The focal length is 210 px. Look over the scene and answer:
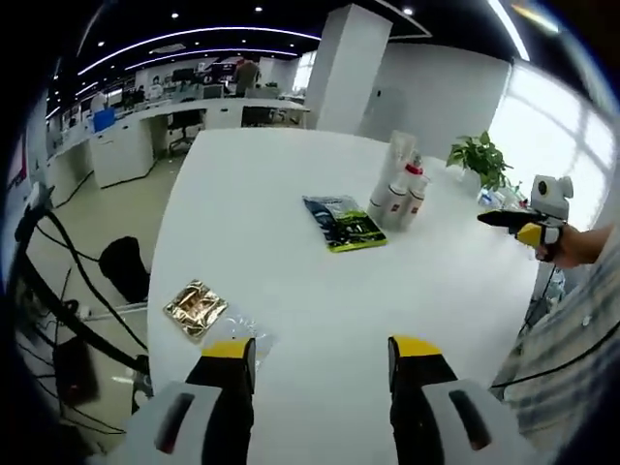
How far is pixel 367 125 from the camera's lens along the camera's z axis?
317.9 centimetres

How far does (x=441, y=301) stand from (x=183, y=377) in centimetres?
36.3

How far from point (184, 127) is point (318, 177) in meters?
2.941

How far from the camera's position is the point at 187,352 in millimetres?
158

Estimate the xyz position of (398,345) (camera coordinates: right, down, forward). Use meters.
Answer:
(0.041, 0.051, 0.091)

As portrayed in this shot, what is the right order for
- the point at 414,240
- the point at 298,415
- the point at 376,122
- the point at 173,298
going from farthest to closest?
1. the point at 376,122
2. the point at 414,240
3. the point at 173,298
4. the point at 298,415

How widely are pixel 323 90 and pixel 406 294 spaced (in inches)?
109.33

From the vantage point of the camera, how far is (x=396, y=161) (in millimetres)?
326

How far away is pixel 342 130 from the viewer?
2563 mm

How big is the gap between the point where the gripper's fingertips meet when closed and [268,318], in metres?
0.109

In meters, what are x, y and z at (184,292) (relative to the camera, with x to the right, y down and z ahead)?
(-0.164, 0.057, 0.206)

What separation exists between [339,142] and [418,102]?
2549mm

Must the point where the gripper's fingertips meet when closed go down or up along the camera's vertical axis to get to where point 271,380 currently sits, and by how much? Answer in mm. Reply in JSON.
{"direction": "down", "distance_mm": 80}

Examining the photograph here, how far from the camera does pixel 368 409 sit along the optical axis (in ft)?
0.506

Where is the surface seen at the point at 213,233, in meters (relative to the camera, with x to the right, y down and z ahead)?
(-0.164, -0.018, 0.288)

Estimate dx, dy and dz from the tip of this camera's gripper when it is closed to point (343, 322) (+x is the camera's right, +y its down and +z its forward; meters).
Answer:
(0.031, 0.040, 0.105)

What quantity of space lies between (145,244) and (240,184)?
126.3 centimetres

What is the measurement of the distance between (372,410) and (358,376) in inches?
1.69

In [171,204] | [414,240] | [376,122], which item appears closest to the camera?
[171,204]

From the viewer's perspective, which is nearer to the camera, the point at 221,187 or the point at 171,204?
the point at 171,204

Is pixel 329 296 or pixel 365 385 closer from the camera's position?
pixel 365 385

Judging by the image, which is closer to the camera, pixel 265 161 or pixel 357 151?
pixel 265 161

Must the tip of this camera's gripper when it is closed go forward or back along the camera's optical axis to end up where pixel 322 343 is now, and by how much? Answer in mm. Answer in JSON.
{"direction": "forward", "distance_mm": 81}

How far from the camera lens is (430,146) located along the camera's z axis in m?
2.311

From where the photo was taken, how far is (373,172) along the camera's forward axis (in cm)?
62.8

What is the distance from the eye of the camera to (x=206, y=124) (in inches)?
62.03

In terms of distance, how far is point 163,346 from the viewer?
151mm
